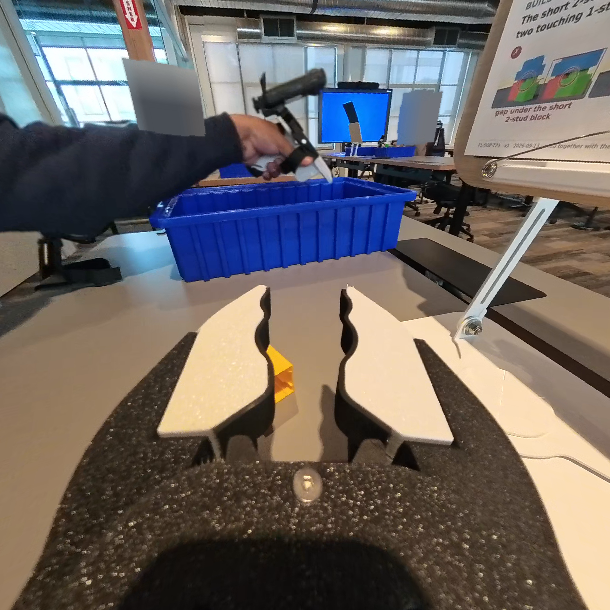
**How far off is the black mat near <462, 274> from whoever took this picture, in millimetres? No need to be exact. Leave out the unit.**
394

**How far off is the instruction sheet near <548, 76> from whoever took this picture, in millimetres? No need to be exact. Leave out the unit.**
172

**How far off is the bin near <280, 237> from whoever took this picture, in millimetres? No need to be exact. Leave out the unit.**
401

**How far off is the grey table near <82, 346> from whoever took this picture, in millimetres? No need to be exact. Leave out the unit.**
276

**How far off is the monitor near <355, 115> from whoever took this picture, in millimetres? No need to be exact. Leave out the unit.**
3116

